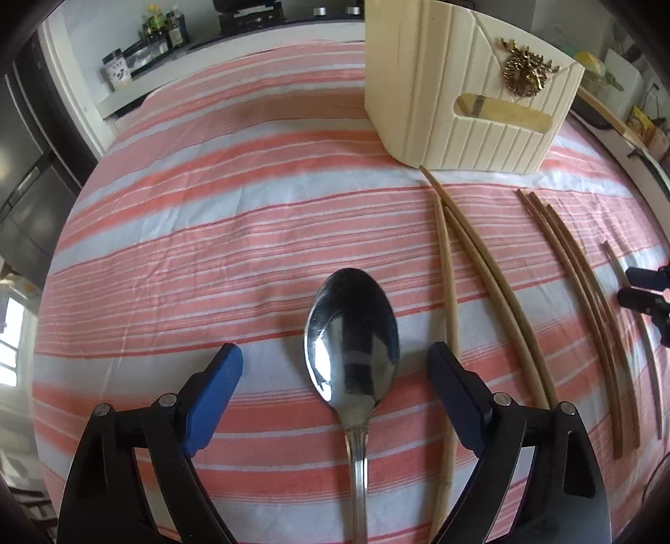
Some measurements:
Please determine how far apart the pink-and-white striped cloth at (209, 234) and the spoon at (351, 339) are.
=> 0.109 metres
Find the real distance, not the image one, between pixel (382, 257) and pixel (522, 106).
=> 0.149 metres
How far apart, point to point, are pixel (322, 237) and pixel (354, 260)?
=> 0.023 metres
The spoon at (351, 339) is how far from the camera?
=> 0.105 metres
What is the distance between the camera and the pink-and-white striped cloth at (209, 234)?
=> 0.147 metres
Find the distance between pixel (322, 237) and the camera.
=> 0.142 metres
